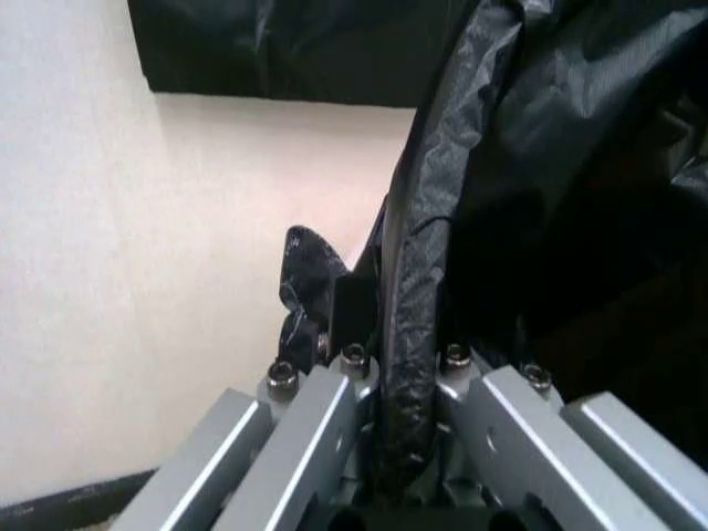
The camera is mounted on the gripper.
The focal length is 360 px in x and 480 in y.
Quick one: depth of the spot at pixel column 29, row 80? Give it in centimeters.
25.2 cm
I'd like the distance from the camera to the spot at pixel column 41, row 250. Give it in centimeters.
30.3 cm
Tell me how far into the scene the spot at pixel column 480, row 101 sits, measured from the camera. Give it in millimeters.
94 mm
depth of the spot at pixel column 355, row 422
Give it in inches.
3.6 in
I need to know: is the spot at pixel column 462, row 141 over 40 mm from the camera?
Yes
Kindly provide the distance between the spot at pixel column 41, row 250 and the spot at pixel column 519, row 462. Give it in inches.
15.0 in
